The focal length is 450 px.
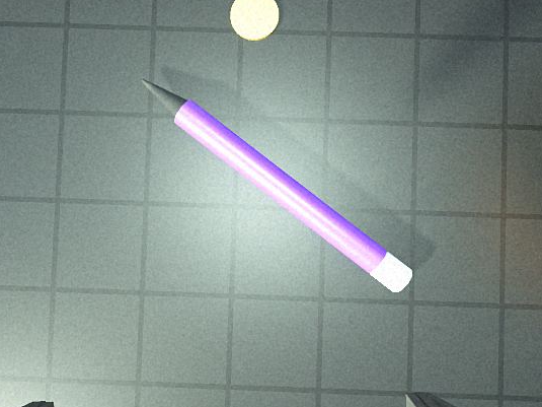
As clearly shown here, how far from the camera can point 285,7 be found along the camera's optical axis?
212 mm

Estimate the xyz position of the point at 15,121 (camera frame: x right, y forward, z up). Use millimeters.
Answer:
(-118, 205, 38)

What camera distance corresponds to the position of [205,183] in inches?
8.08

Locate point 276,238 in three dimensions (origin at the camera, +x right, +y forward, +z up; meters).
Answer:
(0.002, 0.204, -0.016)

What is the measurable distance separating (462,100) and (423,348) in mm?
114

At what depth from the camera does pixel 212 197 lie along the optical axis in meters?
0.20

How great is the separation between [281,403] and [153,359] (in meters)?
0.06

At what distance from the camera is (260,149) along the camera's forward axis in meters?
0.21

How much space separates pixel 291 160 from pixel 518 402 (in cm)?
14.9

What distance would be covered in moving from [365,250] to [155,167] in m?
0.10

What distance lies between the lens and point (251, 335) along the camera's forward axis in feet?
0.66

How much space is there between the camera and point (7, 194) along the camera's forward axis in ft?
0.67

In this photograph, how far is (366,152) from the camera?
8.19 inches

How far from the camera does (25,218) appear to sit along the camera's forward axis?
20.2cm
